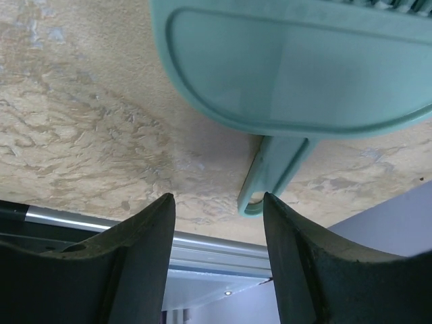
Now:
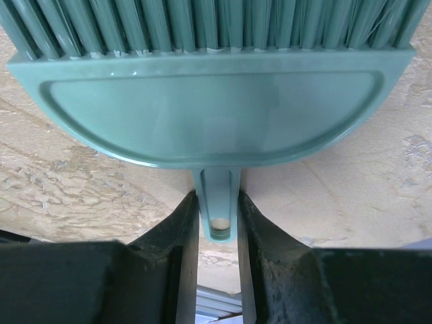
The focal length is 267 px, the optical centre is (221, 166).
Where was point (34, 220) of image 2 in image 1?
[17, 177]
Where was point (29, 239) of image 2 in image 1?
[27, 208]
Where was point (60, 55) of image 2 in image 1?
out of view
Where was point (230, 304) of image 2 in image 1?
hidden
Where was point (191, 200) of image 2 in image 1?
on the gripper
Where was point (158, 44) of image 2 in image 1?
out of view
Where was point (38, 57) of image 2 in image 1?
out of view
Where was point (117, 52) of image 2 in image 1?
out of view
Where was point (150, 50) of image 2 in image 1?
out of view
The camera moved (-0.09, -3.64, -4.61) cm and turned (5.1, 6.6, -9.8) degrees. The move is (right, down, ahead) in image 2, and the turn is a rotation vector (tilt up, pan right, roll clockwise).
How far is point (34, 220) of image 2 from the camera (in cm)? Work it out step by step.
Same point in image 1: (17, 177)
Lens distortion: small
Corrected for the turn = (17, 177) rotated by (-5.1, -6.6, 9.8) degrees = (-38, 162)
Disparity in x = -38 − 34 = -72 px
Pixels from centre = -38 − 221 = -259 px
Depth = (focal length × move right − pixels from centre × move ahead) / disparity = (267 × (-0.09) − (-259) × (-4.61)) / (-72) = (-24.03 − 1193.99) / (-72) = -1218.02 / (-72) = 16.9 cm
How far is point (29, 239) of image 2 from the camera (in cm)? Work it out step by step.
Same point in image 1: (27, 208)
Lens distortion: small
Corrected for the turn = (27, 208) rotated by (-5.1, -6.6, 9.8) degrees = (-35, 198)
Disparity in x = -35 − 29 = -64 px
Pixels from centre = -35 − 221 = -256 px
Depth = (focal length × move right − pixels from centre × move ahead) / disparity = (267 × (-0.09) − (-256) × (-4.61)) / (-64) = (-24.03 − 1180.16) / (-64) = -1204.19 / (-64) = 18.8 cm
